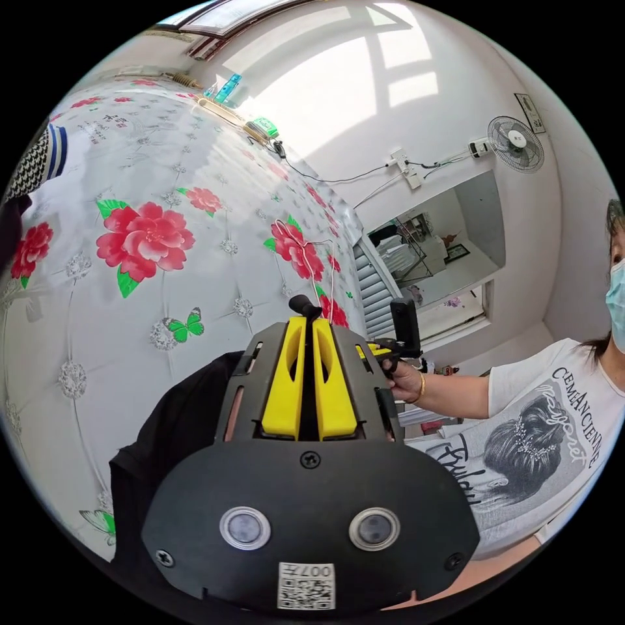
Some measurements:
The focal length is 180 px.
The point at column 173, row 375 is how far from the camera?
Estimated at 14.9 cm.
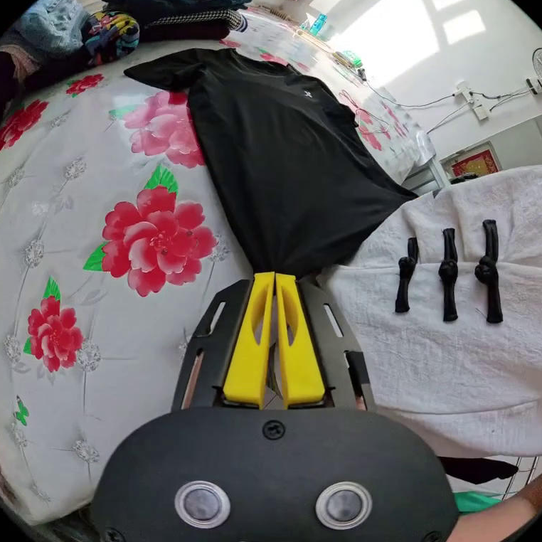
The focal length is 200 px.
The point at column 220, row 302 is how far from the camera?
Estimated at 9.9 cm.
